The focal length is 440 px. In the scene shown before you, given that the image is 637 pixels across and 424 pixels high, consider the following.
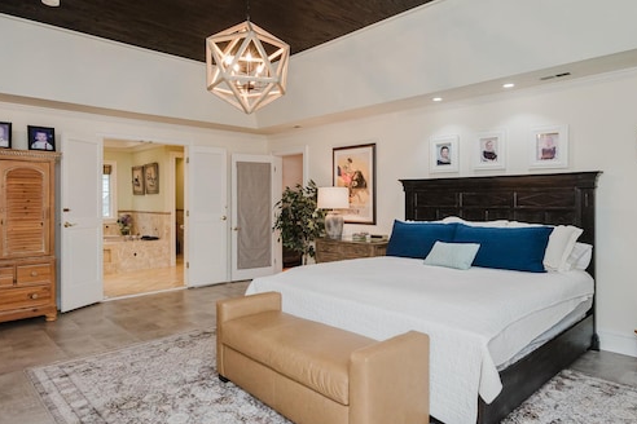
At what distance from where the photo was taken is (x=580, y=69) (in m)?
3.52

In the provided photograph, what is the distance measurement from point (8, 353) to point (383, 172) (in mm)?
4178

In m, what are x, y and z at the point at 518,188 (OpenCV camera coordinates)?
(1.90, -0.23, 4.12)

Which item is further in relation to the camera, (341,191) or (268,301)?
(341,191)

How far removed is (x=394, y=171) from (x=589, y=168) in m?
2.14

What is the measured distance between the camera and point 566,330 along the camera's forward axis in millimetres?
3179

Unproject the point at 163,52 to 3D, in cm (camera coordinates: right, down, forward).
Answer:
(-185, -192, 518)

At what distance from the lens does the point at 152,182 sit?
869 cm

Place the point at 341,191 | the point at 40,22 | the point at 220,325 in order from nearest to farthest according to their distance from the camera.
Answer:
the point at 220,325
the point at 40,22
the point at 341,191

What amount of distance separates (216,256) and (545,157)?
4666 mm

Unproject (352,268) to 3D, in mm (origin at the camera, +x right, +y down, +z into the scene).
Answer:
(286, 464, 3654)

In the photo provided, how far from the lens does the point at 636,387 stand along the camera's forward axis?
2.98 m

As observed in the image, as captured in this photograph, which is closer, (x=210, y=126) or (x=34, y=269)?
(x=34, y=269)

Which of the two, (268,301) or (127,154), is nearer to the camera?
(268,301)

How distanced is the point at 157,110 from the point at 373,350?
4566mm

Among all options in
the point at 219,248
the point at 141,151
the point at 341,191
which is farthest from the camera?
the point at 141,151

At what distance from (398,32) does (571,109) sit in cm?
174

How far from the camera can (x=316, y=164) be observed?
253 inches

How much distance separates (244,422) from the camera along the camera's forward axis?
99.7 inches

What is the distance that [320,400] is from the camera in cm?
219

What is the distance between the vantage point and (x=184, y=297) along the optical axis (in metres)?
5.78

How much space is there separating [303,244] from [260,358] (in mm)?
3963

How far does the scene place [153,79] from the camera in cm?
530
